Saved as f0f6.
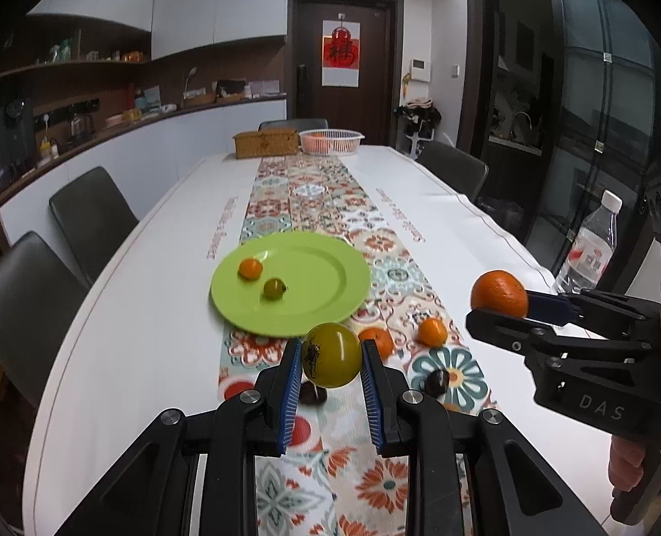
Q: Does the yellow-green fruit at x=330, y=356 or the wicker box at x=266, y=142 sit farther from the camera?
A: The wicker box.
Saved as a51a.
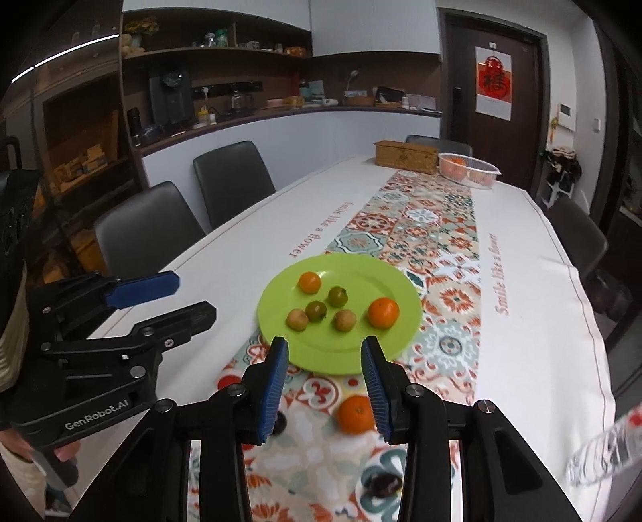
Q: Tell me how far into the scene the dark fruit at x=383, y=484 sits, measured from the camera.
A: Approx. 5.9 inches.
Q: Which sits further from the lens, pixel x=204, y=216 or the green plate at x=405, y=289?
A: Pixel x=204, y=216.
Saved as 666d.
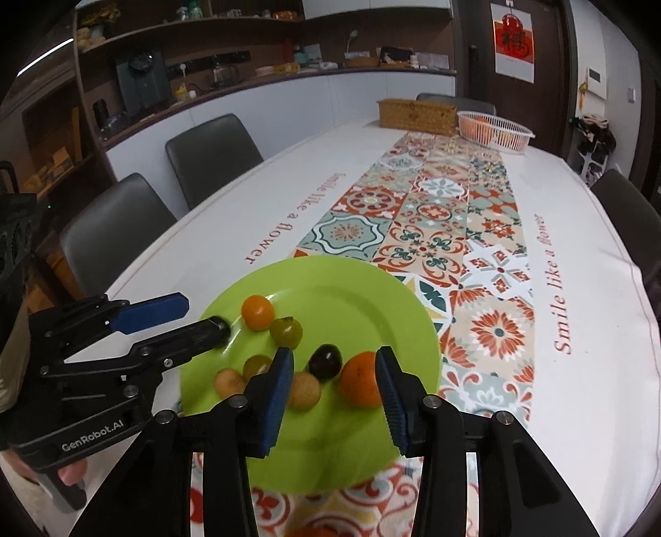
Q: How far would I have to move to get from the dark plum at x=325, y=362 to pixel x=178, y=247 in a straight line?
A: Approx. 13.4 inches.
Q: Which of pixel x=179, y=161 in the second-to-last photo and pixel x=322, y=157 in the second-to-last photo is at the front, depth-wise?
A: Pixel x=179, y=161 in the second-to-last photo.
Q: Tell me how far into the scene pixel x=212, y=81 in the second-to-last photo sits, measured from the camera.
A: Approx. 43.8 inches.
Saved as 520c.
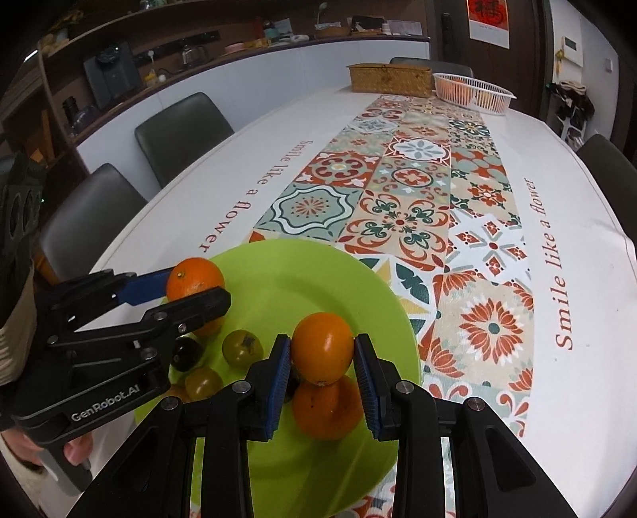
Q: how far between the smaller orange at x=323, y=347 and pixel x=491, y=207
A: Approx. 10.0 inches.
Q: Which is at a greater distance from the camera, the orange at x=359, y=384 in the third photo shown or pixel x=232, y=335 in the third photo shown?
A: Pixel x=232, y=335 in the third photo shown.
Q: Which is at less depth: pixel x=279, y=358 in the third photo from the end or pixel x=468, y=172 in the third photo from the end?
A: Pixel x=279, y=358 in the third photo from the end.
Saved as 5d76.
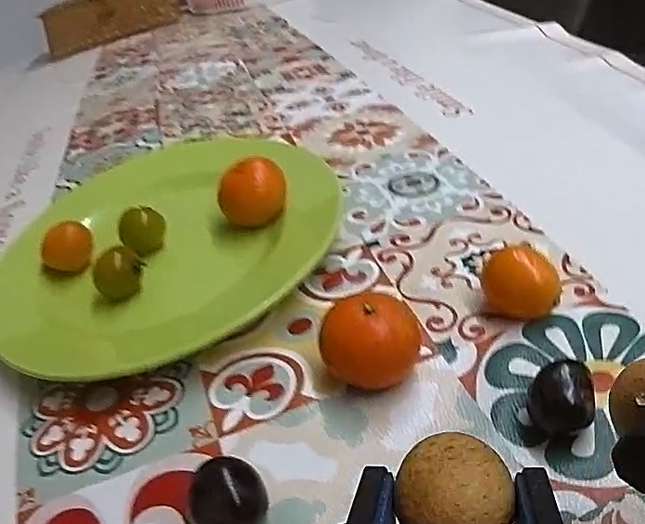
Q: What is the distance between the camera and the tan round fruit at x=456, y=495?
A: Approx. 4.0 inches.
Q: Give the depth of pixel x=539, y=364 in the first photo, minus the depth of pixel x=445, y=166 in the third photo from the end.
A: -15.1 inches.
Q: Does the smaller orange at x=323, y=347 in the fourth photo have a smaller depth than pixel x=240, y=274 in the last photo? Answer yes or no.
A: Yes.
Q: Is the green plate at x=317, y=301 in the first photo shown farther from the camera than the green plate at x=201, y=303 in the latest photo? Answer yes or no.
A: Yes.
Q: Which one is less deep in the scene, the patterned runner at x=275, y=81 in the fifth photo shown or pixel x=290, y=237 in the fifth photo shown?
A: Pixel x=290, y=237 in the fifth photo shown.
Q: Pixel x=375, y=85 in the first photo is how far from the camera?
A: Approx. 79.8 inches.
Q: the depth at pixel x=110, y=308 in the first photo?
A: Approx. 12.6 inches.
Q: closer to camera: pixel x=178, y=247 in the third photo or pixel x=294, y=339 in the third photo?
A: Pixel x=294, y=339 in the third photo.
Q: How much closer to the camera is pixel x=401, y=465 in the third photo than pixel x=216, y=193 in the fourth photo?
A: 7.5 inches.
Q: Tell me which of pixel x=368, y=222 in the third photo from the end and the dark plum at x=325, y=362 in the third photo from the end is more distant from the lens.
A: Pixel x=368, y=222 in the third photo from the end.
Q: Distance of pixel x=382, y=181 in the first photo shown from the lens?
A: Approx. 29.5 inches.
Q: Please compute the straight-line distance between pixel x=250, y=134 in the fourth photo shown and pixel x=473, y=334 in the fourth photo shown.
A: Approx. 22.4 inches.
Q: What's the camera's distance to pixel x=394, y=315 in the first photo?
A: Approx. 13.0 inches.
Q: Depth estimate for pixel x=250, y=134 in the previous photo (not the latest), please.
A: Approx. 19.1 inches.
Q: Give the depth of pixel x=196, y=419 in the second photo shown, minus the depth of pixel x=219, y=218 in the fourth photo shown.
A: -9.0 inches.
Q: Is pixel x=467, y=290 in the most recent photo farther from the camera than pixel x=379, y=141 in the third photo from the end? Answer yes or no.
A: No.
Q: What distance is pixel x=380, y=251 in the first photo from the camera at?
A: Approx. 17.7 inches.
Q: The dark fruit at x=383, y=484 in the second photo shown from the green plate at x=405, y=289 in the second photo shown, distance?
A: Approx. 10.0 inches.
